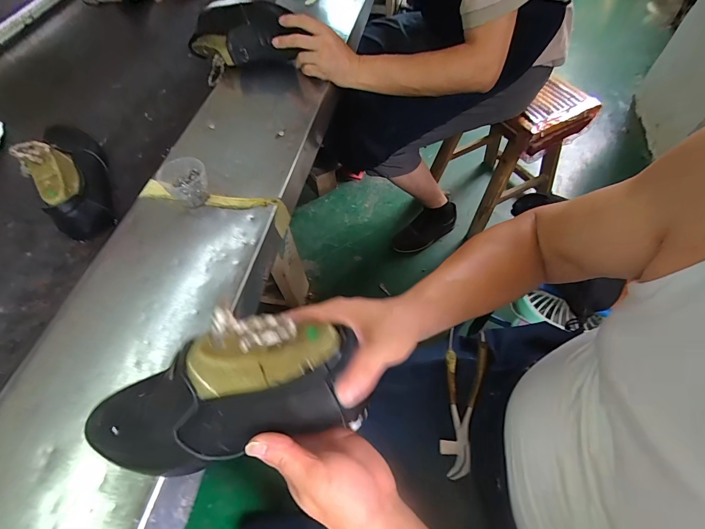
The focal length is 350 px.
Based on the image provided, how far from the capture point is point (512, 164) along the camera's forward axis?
1061 millimetres

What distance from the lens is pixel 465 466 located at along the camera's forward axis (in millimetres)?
461

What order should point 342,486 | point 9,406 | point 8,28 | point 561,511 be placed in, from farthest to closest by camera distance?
point 8,28 → point 9,406 → point 561,511 → point 342,486

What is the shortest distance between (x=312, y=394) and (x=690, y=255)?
28.2cm

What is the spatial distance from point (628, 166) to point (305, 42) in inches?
63.56

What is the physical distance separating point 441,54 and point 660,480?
0.68 meters

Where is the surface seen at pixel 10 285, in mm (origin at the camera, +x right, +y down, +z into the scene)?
(-508, 32, 514)

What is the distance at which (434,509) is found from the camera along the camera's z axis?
0.45m

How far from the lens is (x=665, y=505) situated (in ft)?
0.72

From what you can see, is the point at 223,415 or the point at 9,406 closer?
the point at 223,415

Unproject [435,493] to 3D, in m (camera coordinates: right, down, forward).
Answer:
(0.109, 0.302, 0.457)

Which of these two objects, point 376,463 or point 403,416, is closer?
point 376,463

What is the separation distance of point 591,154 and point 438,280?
1.72m

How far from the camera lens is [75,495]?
13.30 inches

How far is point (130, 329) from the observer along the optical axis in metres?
0.42

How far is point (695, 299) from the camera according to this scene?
0.23 meters

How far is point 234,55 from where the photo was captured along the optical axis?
2.244 feet

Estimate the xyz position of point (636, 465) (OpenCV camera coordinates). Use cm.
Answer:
(20.2, 14.3, 24.6)

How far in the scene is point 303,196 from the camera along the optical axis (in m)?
1.41

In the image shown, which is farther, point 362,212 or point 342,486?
point 362,212

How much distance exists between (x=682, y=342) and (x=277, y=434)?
29.1 cm

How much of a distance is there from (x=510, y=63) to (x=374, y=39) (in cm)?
35.9

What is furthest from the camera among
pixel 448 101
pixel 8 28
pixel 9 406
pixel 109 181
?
pixel 8 28
